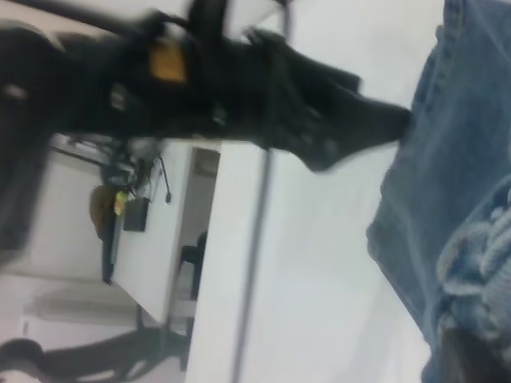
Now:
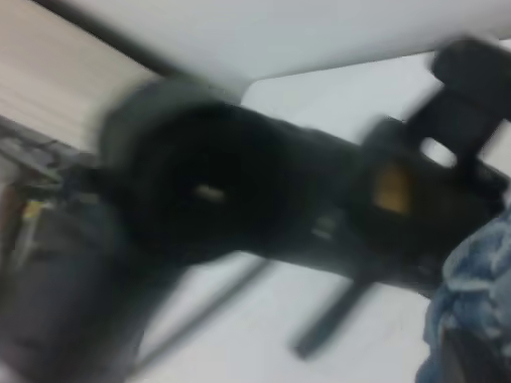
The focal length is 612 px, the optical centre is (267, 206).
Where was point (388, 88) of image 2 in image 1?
[335, 10]
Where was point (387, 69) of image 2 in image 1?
out of view
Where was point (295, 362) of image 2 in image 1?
[296, 258]
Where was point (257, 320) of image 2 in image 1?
[270, 235]
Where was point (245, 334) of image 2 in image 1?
[263, 249]
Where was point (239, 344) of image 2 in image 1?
[260, 258]
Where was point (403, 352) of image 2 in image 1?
[360, 224]
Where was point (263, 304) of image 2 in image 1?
[272, 221]
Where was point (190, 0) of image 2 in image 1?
out of view
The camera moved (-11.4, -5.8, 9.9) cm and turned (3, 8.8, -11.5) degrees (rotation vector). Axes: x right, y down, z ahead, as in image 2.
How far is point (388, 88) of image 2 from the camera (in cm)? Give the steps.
Same point in image 1: (335, 10)
Lens distortion: small
Corrected for the turn = (335, 10) rotated by (-3, -8.8, 11.5) degrees = (275, 54)
Disparity in x = 275 - 388 = -113 px
Pixels from centre = 275 - 267 = 8 px
Depth = (focal length × move right - pixels from centre × move ahead) / disparity = (612 × (-11.4) - 8 × 9.9) / (-113) = (-6976.8 - 79.2) / (-113) = -7056 / (-113) = 62.4 cm
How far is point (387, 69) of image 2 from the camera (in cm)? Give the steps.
Same point in image 1: out of view, so can't triangulate
Estimated depth ≈ 63.7 cm
